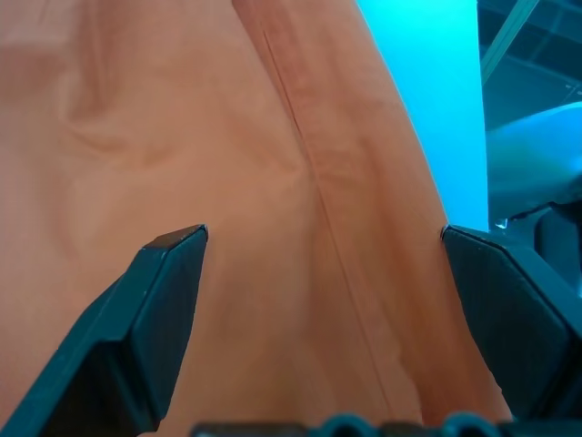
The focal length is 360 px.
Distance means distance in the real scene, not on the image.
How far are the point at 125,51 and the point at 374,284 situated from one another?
12.8 centimetres

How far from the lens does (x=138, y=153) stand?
0.125 meters

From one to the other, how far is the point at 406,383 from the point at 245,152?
87mm

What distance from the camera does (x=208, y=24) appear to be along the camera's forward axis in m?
0.137

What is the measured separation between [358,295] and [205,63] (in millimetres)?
101

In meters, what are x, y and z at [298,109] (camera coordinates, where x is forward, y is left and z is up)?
(0.125, -0.003, 0.039)

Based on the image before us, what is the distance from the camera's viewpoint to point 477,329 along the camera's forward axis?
0.084m

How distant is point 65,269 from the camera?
10.7 centimetres

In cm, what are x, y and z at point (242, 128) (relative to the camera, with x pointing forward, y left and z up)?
(12.6, 1.7, 3.2)

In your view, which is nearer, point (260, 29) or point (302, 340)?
point (302, 340)

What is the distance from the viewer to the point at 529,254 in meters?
0.074

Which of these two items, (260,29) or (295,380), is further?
(260,29)

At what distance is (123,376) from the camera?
0.204ft

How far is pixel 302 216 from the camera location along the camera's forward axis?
0.113m

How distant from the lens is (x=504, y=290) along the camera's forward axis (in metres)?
0.075

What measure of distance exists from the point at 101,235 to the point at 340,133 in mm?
84

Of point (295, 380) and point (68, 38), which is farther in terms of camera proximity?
point (68, 38)

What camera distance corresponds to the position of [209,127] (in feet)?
0.417

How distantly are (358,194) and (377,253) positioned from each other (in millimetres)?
20

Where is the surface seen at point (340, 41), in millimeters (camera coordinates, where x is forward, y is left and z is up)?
(128, -18, 64)

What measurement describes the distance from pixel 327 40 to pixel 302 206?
0.063 meters
